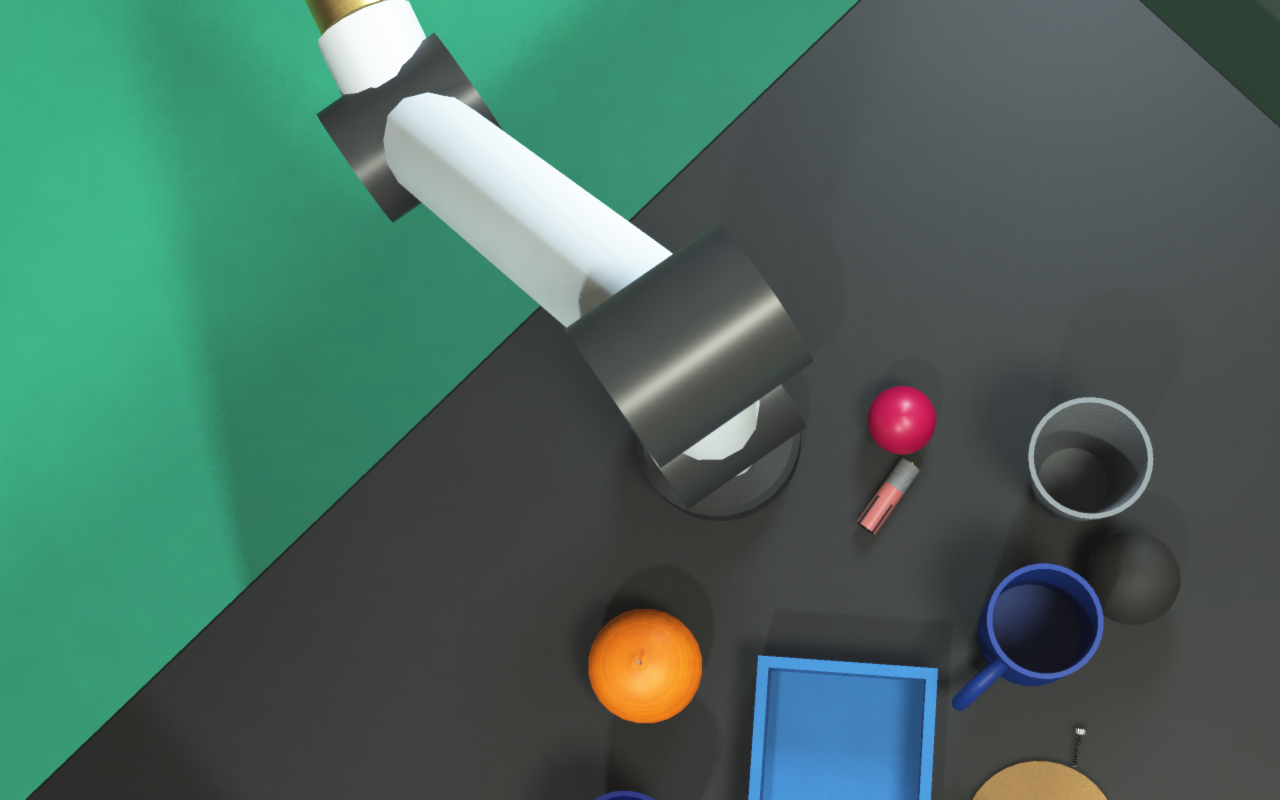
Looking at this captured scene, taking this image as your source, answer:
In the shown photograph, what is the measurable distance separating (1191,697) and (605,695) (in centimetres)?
35.9

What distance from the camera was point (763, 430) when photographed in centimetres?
123.5

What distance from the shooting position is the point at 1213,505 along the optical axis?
1331mm

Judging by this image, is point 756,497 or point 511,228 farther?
point 756,497

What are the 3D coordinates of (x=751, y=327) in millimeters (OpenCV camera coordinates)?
(49, -32, 944)

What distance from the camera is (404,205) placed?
4.147 ft

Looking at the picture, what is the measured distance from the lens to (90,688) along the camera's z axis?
227.8 cm

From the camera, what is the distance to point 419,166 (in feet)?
3.902

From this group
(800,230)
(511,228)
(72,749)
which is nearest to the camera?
(511,228)

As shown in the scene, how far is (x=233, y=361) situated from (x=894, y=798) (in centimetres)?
120.5

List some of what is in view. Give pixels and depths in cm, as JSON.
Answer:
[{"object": "cup", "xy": [1089, 460], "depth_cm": 133.9}, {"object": "battery", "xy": [888, 496], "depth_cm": 133.8}]

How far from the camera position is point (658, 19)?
234.1 cm

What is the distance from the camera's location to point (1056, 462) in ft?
4.401

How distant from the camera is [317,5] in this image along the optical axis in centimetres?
126.6

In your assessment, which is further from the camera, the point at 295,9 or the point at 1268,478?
the point at 295,9

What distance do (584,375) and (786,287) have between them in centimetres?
14.2

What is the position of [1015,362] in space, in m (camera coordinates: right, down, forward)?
(0.238, -0.024, 1.359)

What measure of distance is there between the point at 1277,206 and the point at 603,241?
541mm
